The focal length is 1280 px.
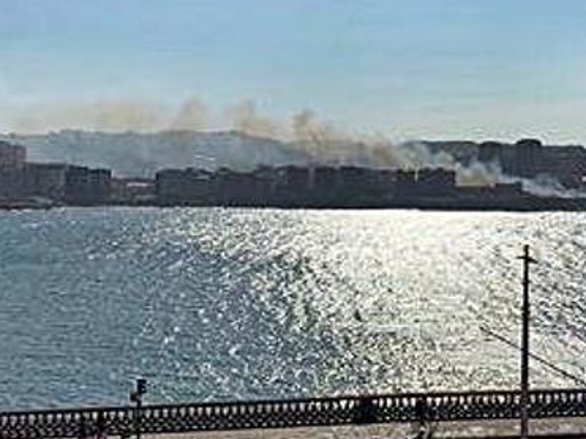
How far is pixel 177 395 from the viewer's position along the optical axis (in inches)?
2892

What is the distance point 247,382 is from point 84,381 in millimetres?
9454

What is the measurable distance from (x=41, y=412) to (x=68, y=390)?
28631 mm

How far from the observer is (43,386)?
75.7 m

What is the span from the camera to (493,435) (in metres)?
41.6

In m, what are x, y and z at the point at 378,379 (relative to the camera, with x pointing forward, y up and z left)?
(77.56, -9.73, -5.19)

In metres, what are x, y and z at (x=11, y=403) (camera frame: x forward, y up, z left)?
(70.27, -9.80, 14.89)

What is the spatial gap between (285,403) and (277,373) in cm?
3353

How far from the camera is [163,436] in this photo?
141 feet

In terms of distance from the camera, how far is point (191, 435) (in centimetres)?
4333

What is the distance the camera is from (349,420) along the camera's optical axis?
45121 mm

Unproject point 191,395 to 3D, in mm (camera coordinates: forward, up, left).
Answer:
(73367, -9947, 5639)

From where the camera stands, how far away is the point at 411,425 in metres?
43.6

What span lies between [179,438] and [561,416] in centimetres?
1344

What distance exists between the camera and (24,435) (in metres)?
43.8

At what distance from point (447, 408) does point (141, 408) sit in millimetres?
10789

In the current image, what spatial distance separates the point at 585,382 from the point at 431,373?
32.7ft

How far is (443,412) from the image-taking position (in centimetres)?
4532
